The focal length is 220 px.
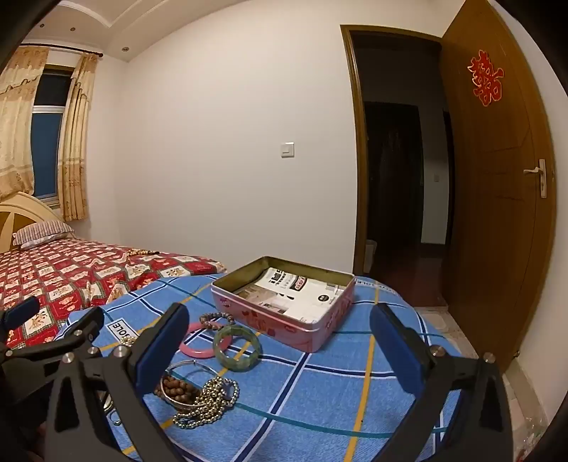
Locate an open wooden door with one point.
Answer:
[497, 171]

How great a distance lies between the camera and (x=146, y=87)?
1.495 metres

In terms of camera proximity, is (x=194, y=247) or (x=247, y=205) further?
(x=194, y=247)

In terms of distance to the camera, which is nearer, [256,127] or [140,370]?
[140,370]

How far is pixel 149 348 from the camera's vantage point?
0.065 m

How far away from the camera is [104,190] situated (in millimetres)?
1766

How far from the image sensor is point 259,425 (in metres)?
0.145

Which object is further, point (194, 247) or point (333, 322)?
point (194, 247)

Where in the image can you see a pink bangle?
[197,343]

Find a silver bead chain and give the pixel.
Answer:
[209, 402]

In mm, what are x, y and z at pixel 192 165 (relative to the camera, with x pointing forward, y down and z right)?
(1542, -601, -661)

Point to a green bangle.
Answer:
(237, 349)

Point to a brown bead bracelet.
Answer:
[216,318]

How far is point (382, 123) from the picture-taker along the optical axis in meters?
2.374

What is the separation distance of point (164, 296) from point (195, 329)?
0.398 ft

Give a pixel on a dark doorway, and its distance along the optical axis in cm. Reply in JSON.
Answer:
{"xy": [394, 171], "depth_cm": 249.6}

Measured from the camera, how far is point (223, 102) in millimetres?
1353

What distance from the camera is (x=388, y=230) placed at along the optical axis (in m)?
2.710

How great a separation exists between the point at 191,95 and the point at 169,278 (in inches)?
66.45

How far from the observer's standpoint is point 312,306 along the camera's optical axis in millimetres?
348

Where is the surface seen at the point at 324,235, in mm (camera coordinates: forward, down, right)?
(1395, -48, 309)

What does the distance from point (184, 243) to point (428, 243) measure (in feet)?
10.118

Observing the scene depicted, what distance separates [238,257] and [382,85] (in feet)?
9.808
